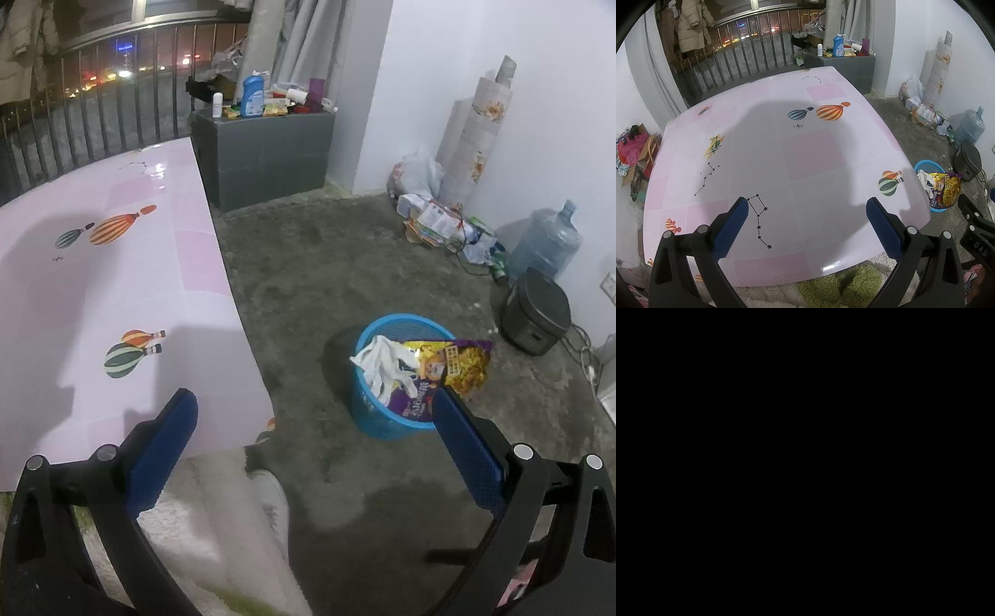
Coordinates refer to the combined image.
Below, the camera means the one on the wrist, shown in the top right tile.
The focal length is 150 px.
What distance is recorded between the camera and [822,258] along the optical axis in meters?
0.142

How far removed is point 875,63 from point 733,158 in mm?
1466

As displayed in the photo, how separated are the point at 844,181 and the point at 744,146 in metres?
0.190

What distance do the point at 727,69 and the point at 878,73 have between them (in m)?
2.138

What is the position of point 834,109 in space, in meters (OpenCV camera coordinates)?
(0.068, -0.115, 0.309)

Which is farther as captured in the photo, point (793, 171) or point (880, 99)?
point (880, 99)

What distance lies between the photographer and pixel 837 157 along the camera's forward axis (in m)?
0.230

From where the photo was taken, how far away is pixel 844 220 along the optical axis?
6.64 inches

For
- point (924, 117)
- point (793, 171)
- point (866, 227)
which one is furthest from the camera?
point (924, 117)

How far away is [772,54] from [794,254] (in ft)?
8.158

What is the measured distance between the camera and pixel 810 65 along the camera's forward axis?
3.357 feet

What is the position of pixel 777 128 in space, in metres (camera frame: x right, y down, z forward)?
(-0.055, -0.064, 0.283)

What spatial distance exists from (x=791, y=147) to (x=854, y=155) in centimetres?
10.6

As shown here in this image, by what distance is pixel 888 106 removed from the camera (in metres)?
1.085

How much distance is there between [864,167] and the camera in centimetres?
21.3

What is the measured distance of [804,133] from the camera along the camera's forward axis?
10.54 inches

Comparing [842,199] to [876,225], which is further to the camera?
[842,199]

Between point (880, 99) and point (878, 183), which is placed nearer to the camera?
point (878, 183)

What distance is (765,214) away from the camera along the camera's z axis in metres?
0.181

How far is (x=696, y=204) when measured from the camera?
19.1cm

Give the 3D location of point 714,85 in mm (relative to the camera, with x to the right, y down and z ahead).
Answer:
(-1497, -1255, 1841)

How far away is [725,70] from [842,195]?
8.271 ft

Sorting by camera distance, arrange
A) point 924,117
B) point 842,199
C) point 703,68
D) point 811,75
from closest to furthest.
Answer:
point 842,199
point 811,75
point 924,117
point 703,68
